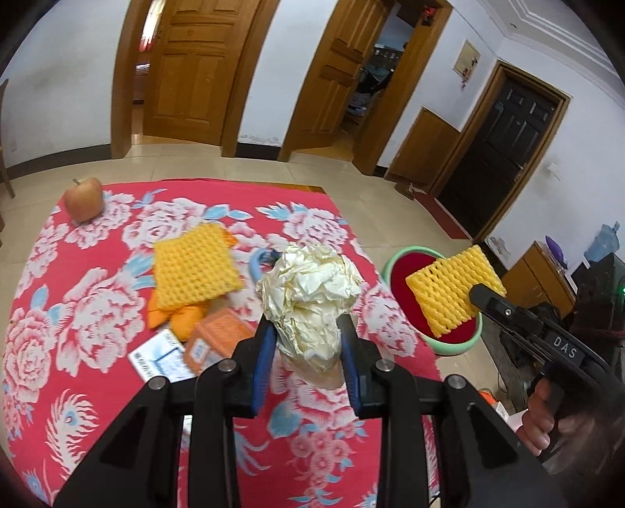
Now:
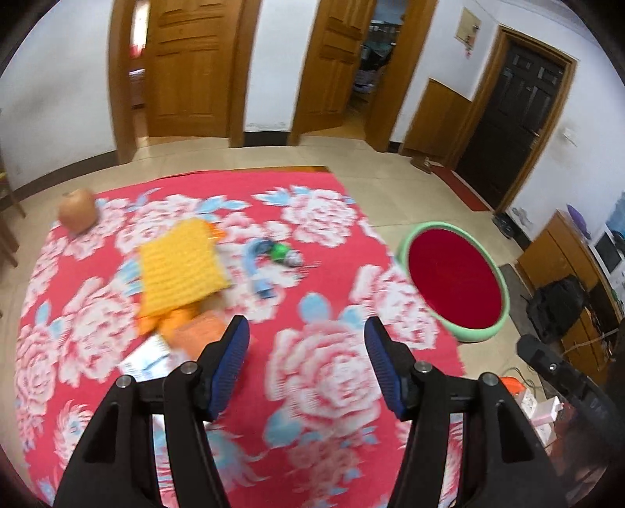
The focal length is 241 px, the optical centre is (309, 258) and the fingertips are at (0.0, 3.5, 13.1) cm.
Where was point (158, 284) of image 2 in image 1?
[171, 280]
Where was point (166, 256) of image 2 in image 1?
[180, 255]
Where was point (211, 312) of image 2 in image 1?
[227, 311]
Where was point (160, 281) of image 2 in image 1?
[173, 278]
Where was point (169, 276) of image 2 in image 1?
[183, 274]
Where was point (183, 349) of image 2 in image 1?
[205, 344]
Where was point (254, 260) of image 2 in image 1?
[258, 268]
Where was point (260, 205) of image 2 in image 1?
[263, 218]
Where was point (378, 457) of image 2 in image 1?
[367, 449]
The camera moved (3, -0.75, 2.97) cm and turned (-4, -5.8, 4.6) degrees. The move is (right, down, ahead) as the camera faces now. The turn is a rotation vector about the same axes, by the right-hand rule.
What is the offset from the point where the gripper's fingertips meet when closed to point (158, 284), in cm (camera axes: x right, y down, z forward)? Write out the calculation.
In image 1: (171, 280)
Lens distortion: too large to triangulate
Depth by eye ≈ 18.5 cm
Right of the camera ≈ -13.6 cm
Down from the camera ≈ 2.3 cm
From the fingertips = (right, down, depth) − fingertips = (-13.6, 2.3, 18.5) − (0.0, 3.5, 13.1) = (-13.6, -1.2, 5.4) cm
Would closing now pinch that exact spot? no
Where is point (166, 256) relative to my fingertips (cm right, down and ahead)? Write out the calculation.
In image 1: (180, 255)
Lens distortion: too large to triangulate
Depth by eye ≈ 19.2 cm
Right of the camera ≈ -13.1 cm
Down from the camera ≈ -0.2 cm
From the fingertips = (right, down, depth) − fingertips = (-13.1, -0.2, 19.2) − (0.0, 3.5, 13.1) = (-13.1, -3.7, 6.1) cm
Would closing now pinch that exact spot? no
